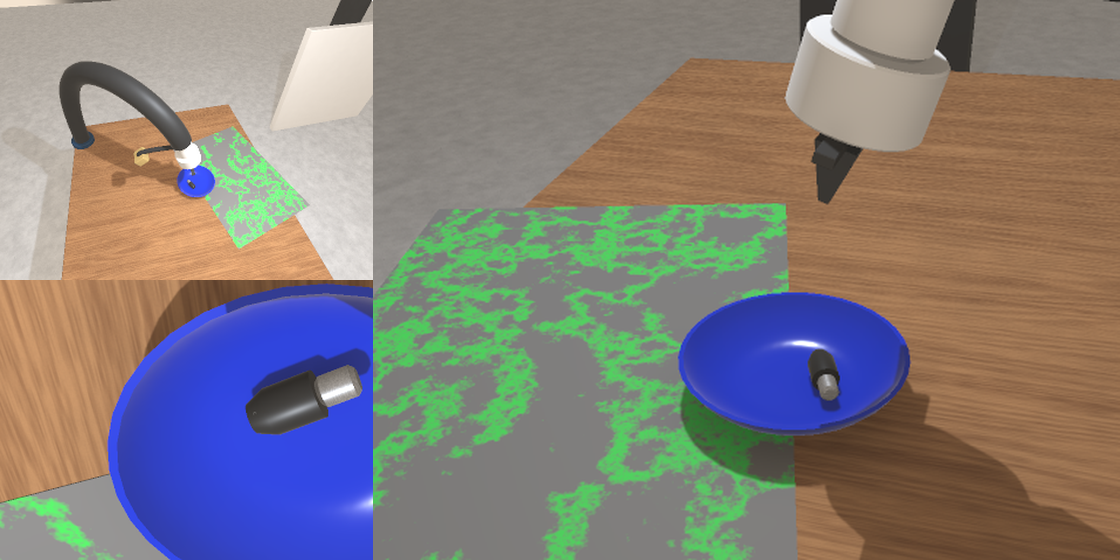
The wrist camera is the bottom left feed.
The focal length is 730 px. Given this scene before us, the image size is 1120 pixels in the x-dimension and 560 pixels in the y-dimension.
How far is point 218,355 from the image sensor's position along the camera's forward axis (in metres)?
0.235

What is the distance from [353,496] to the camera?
0.894 feet

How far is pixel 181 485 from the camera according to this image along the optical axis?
266 millimetres

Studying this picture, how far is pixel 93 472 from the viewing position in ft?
0.927

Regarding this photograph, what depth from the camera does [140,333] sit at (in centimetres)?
24.2

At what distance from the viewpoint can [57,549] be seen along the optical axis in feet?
1.018

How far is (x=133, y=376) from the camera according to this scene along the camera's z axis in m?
0.219
